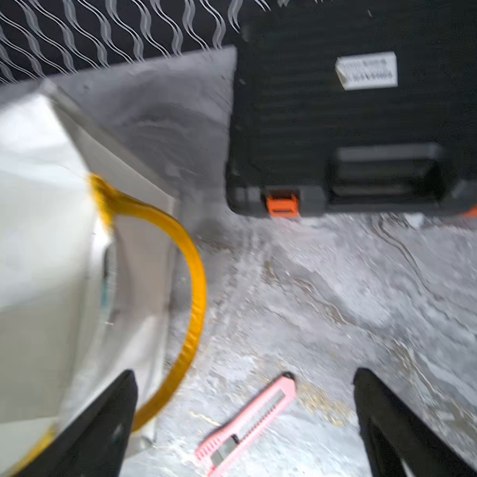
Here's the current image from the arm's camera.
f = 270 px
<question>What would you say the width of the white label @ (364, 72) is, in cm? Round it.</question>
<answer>4 cm</answer>
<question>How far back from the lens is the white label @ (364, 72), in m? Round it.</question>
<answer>0.33 m</answer>
